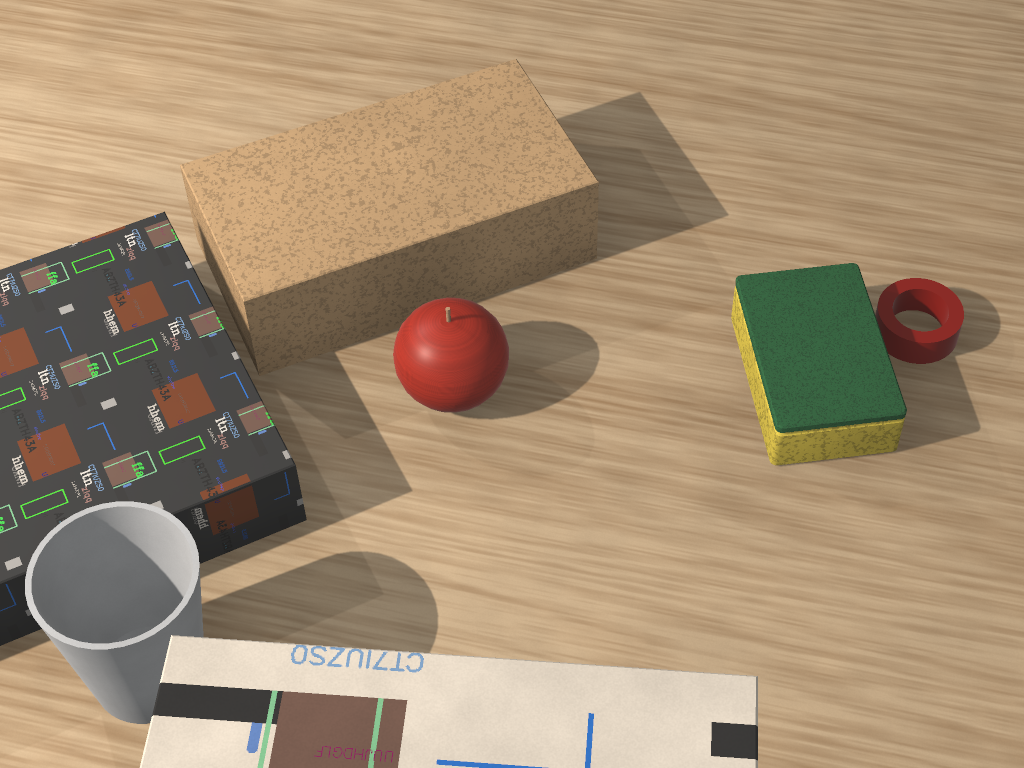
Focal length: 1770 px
(1) How far is it from the cup at column 117, row 599 over to point column 446, row 111 in inches?
Solution: 13.9 in
(2) What's the range from the camera to the box at column 391, row 213 in inches?
Solution: 39.5 in
(3) What is the distance between the camera and point column 149, row 670 in inches?
Solution: 32.7 in
